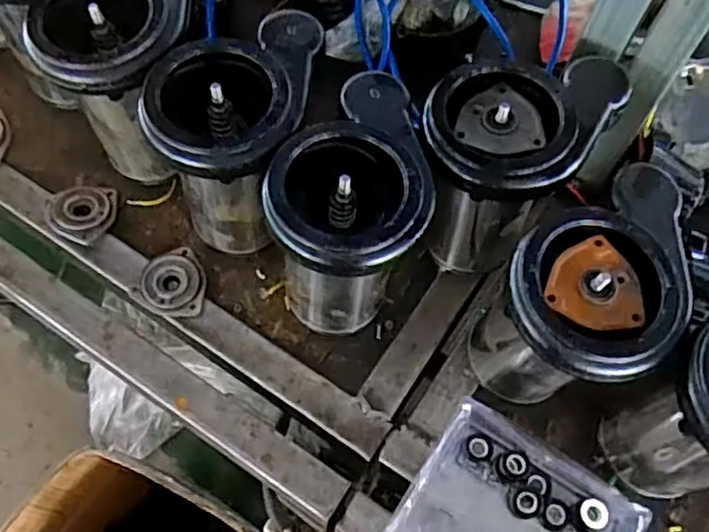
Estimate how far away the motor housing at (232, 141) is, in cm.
59.8
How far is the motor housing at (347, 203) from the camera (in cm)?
56.8
